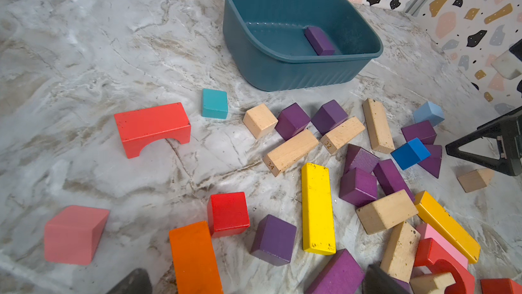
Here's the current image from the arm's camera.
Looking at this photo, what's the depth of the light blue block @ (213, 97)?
24.2 centimeters
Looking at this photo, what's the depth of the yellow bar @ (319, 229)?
21.1 centimeters
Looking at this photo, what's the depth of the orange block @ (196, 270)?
15.2 centimeters
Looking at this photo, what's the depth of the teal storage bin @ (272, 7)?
35.5 centimeters
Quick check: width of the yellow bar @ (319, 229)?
3.2 centimeters
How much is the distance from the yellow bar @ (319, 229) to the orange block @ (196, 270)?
12.0 centimeters
